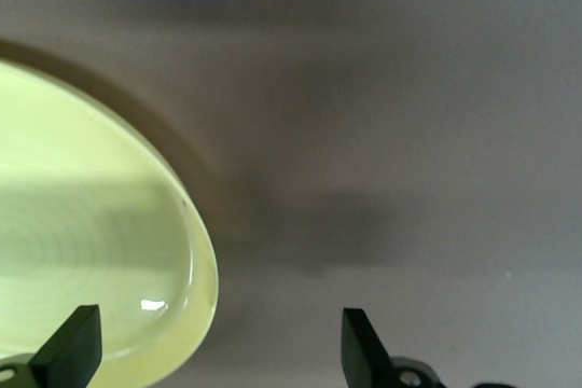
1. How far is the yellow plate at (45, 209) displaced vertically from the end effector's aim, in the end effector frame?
up 4.2 cm
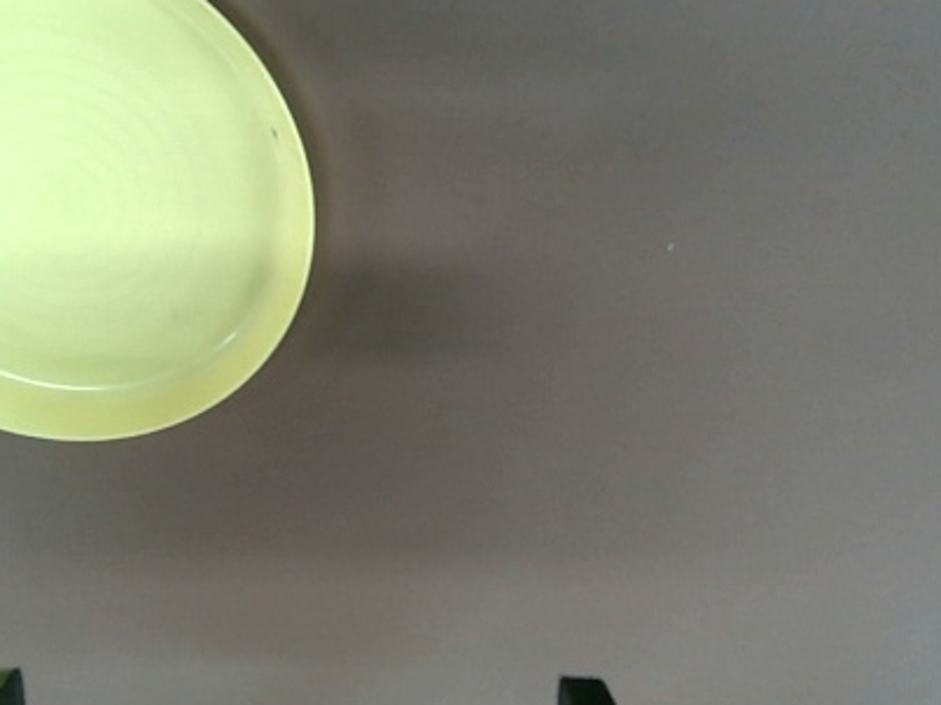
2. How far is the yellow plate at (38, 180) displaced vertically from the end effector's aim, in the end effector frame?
up 10.6 cm
